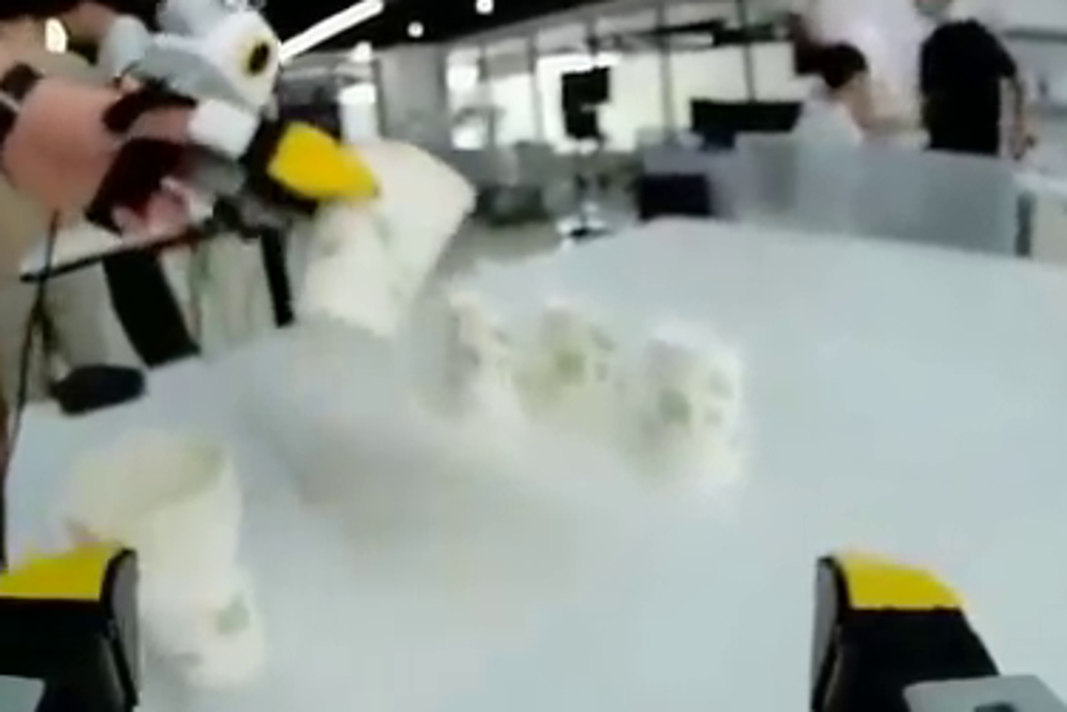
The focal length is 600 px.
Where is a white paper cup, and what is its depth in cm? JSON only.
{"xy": [373, 251], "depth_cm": 26.6}
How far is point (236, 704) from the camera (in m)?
0.189
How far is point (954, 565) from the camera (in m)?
0.201
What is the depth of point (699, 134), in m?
4.902
